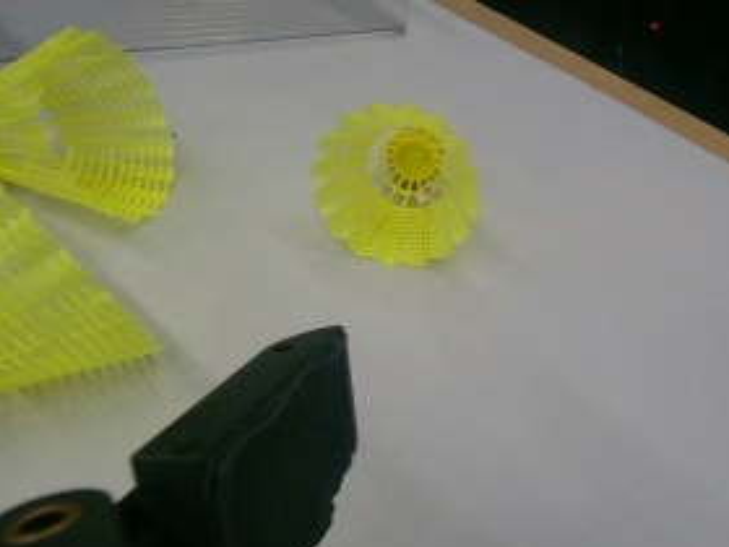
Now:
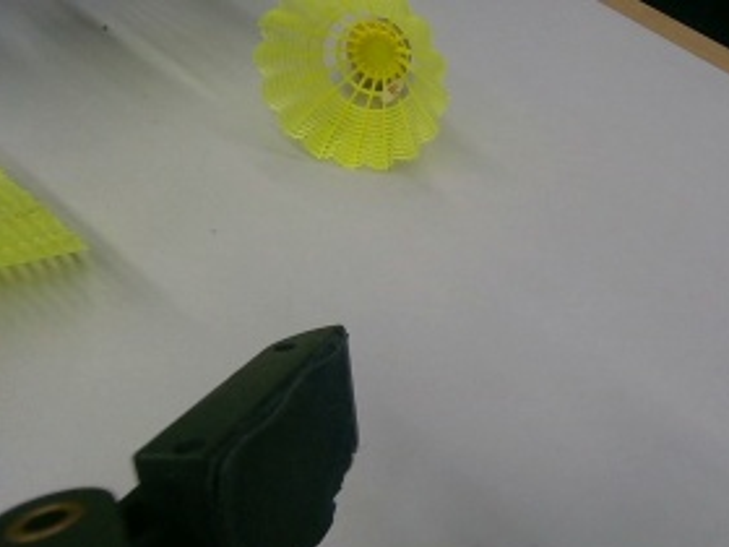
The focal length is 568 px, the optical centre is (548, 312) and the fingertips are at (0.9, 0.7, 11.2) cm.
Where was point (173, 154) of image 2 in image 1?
[234, 258]
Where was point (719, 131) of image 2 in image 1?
[723, 222]
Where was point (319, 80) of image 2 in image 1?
[363, 185]
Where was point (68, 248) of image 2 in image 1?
[145, 350]
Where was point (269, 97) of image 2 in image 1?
[320, 203]
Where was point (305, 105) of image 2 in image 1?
[350, 208]
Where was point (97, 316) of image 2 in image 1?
[165, 410]
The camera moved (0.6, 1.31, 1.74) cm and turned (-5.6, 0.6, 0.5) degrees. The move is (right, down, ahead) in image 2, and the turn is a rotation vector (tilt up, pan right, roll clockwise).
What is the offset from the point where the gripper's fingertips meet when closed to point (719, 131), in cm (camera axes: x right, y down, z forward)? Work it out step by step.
Match in image 1: (723, 222)
Lens distortion: small
With the camera's turn undone = (723, 222) rotated by (5.6, -0.6, -0.5) degrees = (719, 163)
Shift in y = 163 - 131 = 32 px
Pixels from centre = 163 - 312 = -149 px
Depth = (focal length * move down - pixels from centre * move ahead) / shift = (568 * 1.31 - (-149) * 1.74) / 32 = (744.08 - (-259.26)) / 32 = 1003.34 / 32 = 31.4 cm
Right of the camera = (x - centre x) * depth / focal length = (719 - 548) * 31.4 / 568 = 9.5 cm
Down from the camera = (y - centre y) * depth / focal length = (131 - 312) * 31.4 / 568 = -10.0 cm
Offset = (right, down, depth) - fingertips = (9.5, -10.0, 31.4) - (0.9, 0.7, 11.2) = (8.6, -10.7, 20.2) cm
Would the fingertips close on that exact spot? no
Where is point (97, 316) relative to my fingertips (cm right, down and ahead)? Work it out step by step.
Match in image 1: (165, 410)
Lens distortion: small
With the camera's turn undone = (165, 410) rotated by (5.6, -0.6, -0.5) degrees = (162, 357)
Shift in x = 162 - 97 = 65 px
Pixels from centre = 162 - 548 = -386 px
Depth = (focal length * move right - pixels from centre * move ahead) / shift = (568 * 0.6 - (-386) * 1.74) / 65 = (340.8 - (-671.64)) / 65 = 1012.44 / 65 = 15.6 cm
Right of the camera = (x - centre x) * depth / focal length = (97 - 548) * 15.6 / 568 = -12.4 cm
Down from the camera = (y - centre y) * depth / focal length = (316 - 312) * 15.6 / 568 = 0.1 cm
Offset = (right, down, depth) - fingertips = (-12.4, 0.1, 15.6) - (0.9, 0.7, 11.2) = (-13.3, -0.6, 4.4) cm
Would the fingertips close on that exact spot? no
